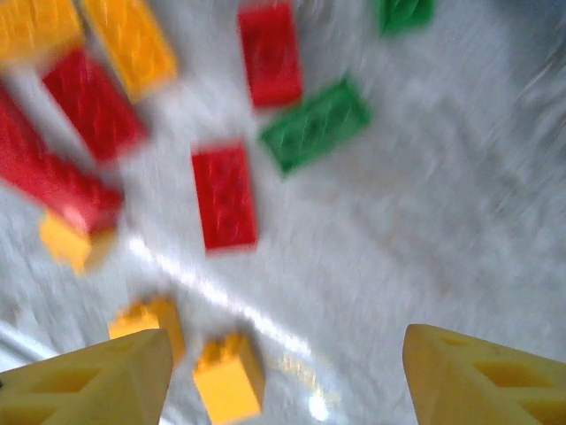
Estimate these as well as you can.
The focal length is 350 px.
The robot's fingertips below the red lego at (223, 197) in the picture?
Yes.
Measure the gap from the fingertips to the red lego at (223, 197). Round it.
Something like 5 inches.
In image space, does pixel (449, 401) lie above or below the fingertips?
In the picture, pixel (449, 401) is below the fingertips.
